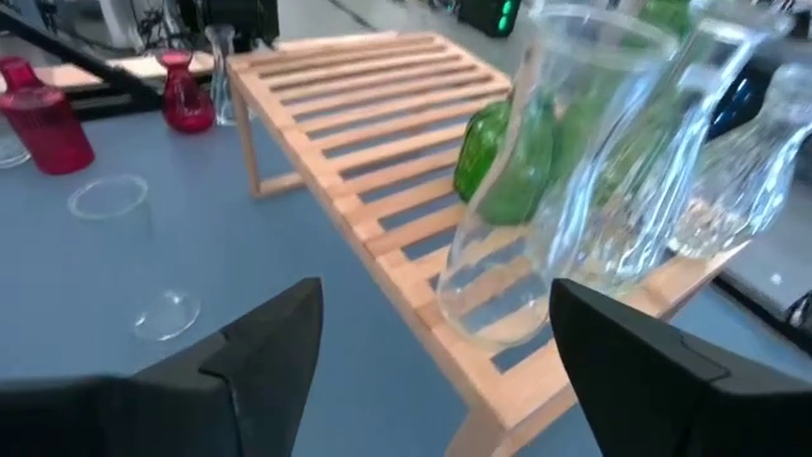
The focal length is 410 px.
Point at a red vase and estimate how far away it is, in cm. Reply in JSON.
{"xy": [187, 102], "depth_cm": 55.4}
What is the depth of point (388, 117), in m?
0.352
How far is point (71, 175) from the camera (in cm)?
49.5
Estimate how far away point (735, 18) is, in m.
0.155
